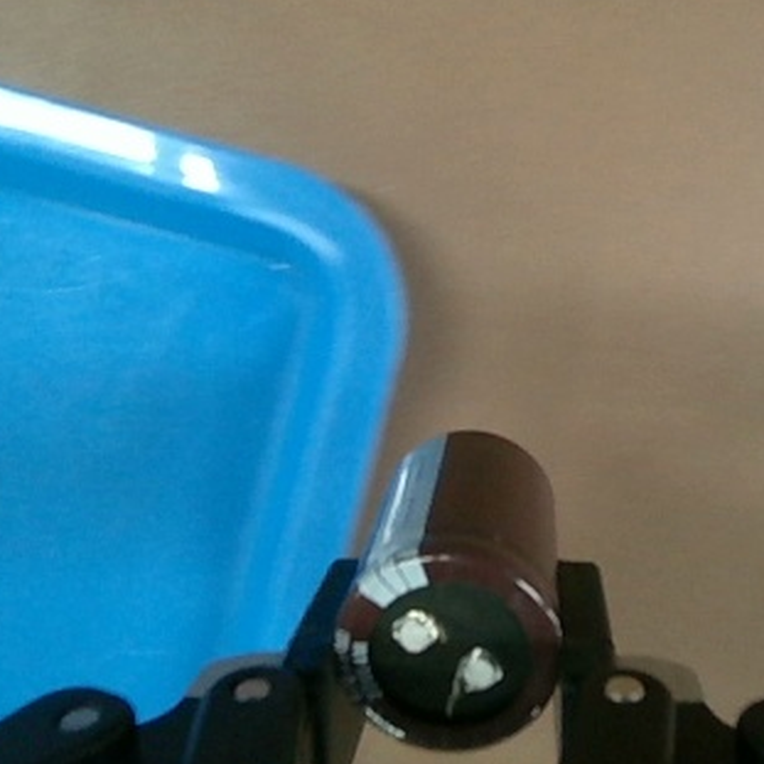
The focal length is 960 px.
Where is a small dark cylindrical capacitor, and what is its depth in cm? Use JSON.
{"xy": [450, 632], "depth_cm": 12.3}
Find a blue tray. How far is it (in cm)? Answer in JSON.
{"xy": [62, 357], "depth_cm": 24.2}
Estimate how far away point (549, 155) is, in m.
0.257
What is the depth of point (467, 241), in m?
0.255
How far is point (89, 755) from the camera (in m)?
0.104
